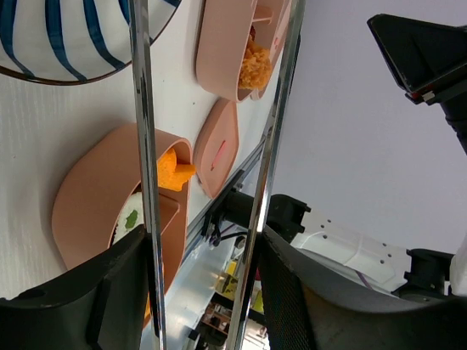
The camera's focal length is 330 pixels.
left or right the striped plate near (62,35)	left
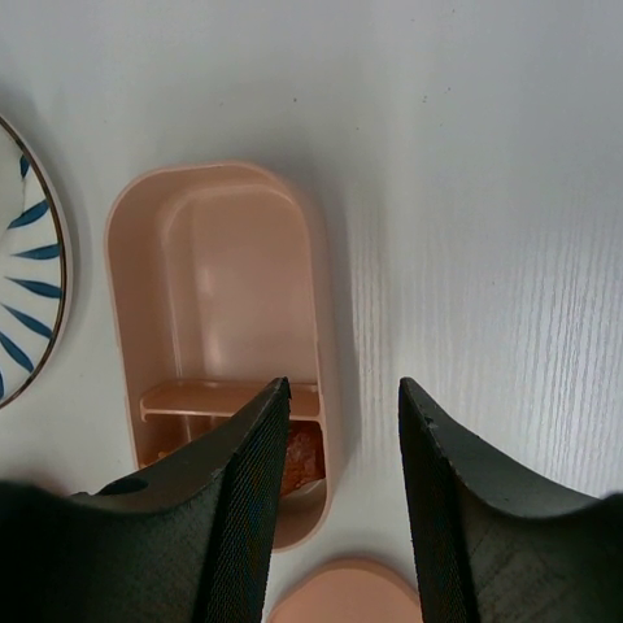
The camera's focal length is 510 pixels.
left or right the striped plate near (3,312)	left
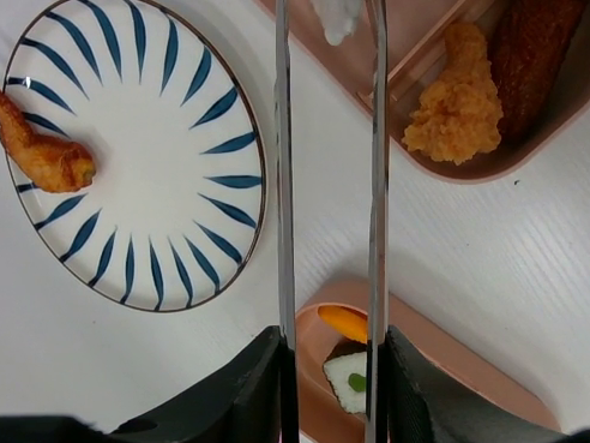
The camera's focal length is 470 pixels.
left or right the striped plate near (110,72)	left
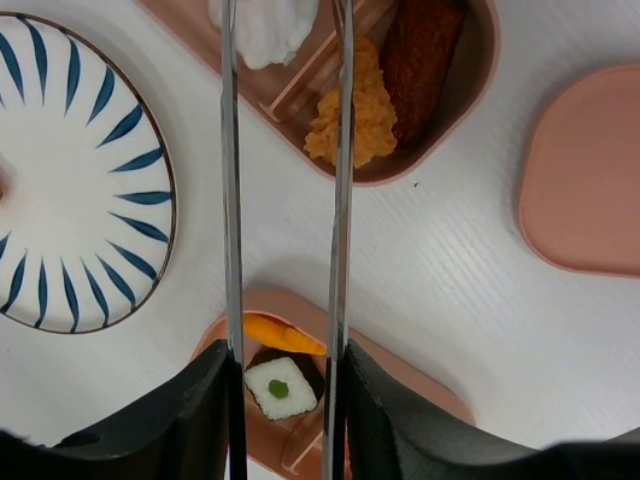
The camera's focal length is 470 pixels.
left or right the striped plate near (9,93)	left
